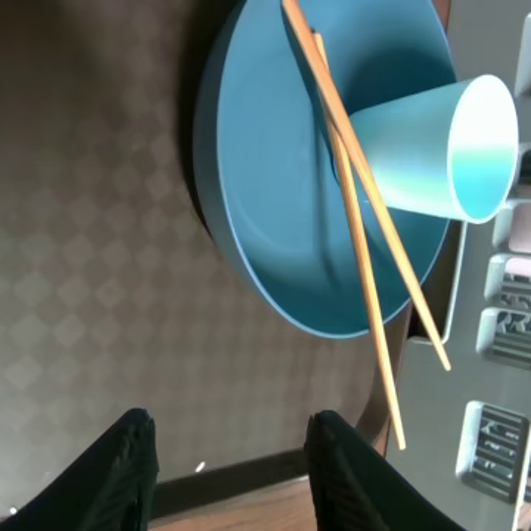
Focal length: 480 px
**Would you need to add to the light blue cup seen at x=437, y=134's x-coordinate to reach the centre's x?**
no

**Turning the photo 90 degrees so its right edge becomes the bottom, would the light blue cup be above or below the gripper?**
below

